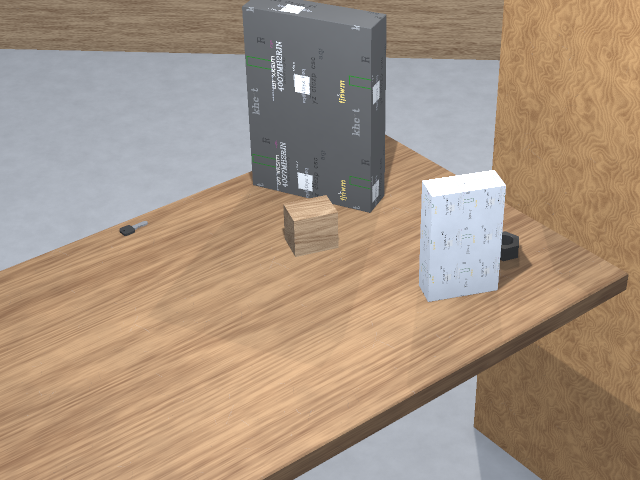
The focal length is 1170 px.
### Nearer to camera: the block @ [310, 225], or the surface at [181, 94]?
the block @ [310, 225]

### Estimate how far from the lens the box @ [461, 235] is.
1.46m

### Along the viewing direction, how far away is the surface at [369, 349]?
1.43m

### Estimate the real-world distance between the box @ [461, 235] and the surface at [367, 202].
0.25m

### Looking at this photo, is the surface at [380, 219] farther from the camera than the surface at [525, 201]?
no

